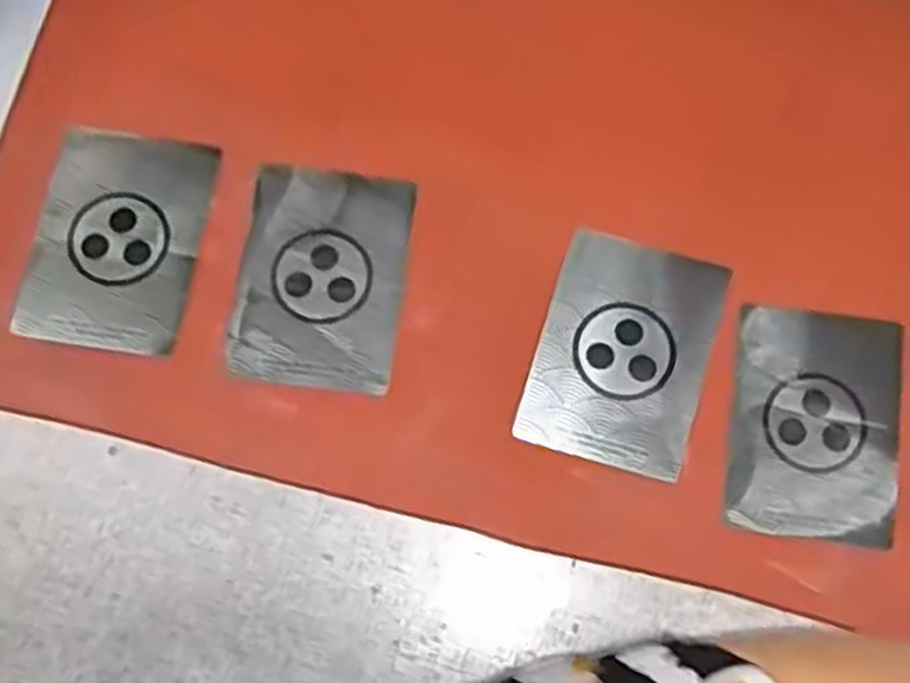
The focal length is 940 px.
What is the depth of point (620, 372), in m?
0.352
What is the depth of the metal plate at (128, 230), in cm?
36.1
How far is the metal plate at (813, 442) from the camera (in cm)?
34.7
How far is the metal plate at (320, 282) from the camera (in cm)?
35.9
